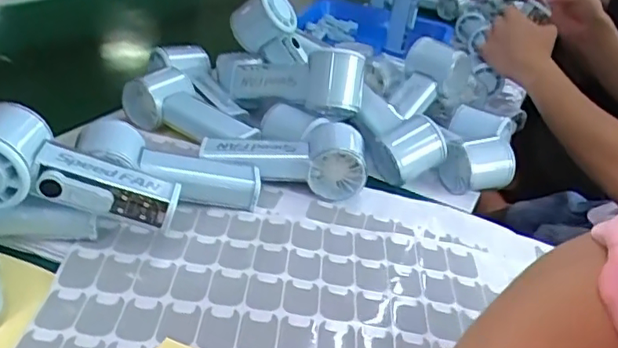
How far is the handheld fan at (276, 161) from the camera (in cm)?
54.7
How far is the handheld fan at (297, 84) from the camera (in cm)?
61.5
